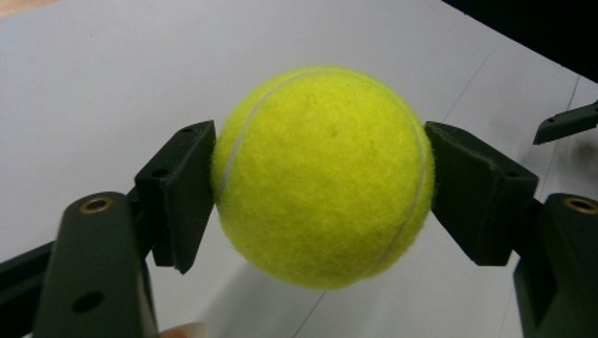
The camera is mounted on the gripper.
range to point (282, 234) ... 76 millimetres
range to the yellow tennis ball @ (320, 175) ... 71 millimetres
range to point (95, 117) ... 198 millimetres
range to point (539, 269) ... 68 millimetres
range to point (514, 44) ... 373 millimetres
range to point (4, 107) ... 189 millimetres
